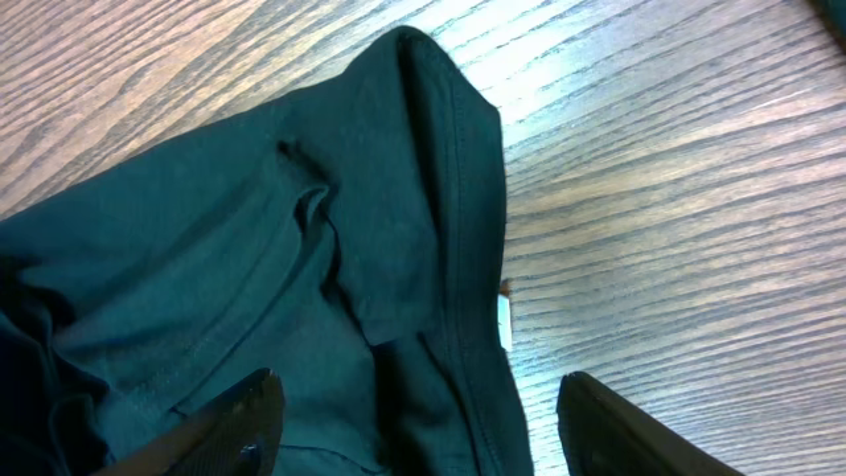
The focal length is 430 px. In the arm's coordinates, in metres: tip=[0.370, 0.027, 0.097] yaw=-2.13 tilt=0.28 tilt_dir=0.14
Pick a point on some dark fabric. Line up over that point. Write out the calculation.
Dark fabric: at (283, 246)
Where the gripper would land: (460, 272)
Gap right in the picture ≈ -0.079 m
Gap up in the picture ≈ 0.009 m
Picture right, in the arm's axes = (cos(yaw), sin(yaw)) = (cos(-2.13), sin(-2.13)) = (-0.531, -0.848)
Picture up, in the arm's axes = (-sin(yaw), cos(yaw)) = (0.848, -0.531)
Move = gap right × picture right + gap up × picture up = -0.079 × (-0.531, -0.848) + 0.009 × (0.848, -0.531) = (0.050, 0.062) m
Target = tip + move = (0.370, 0.027) + (0.050, 0.062) = (0.420, 0.089) m
Distance to move = √(0.050² + 0.062²) = 0.080 m
Lined up before moving (within 0.02 m)? 0.080 ≥ 0.02, so no
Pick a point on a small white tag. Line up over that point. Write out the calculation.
Small white tag: at (504, 304)
Where the gripper would land: (460, 272)
Gap right in the picture ≈ 0.020 m
Gap up in the picture ≈ -0.016 m
Picture right, in the arm's axes = (cos(yaw), sin(yaw)) = (cos(-2.13), sin(-2.13)) = (-0.531, -0.848)
Picture up, in the arm's axes = (-sin(yaw), cos(yaw)) = (0.848, -0.531)
Move = gap right × picture right + gap up × picture up = 0.020 × (-0.531, -0.848) + (-0.016) × (0.848, -0.531) = (-0.024, -0.008) m
Target = tip + move = (0.370, 0.027) + (-0.024, -0.008) = (0.346, 0.019) m
Distance to move = √((-0.024)² + (-0.008)²) = 0.025 m
Lined up before moving (within 0.02 m)? 0.025 ≥ 0.02, so no
